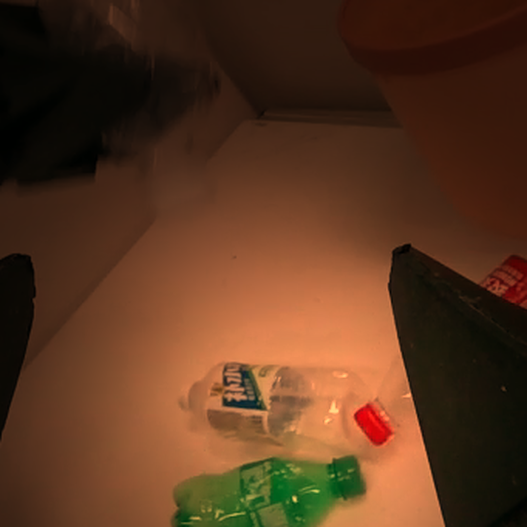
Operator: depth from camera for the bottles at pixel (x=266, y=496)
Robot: About 47.7 cm.
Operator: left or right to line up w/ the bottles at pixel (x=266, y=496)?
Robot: Right.
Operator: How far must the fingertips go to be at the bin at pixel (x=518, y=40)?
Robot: About 35.3 cm.
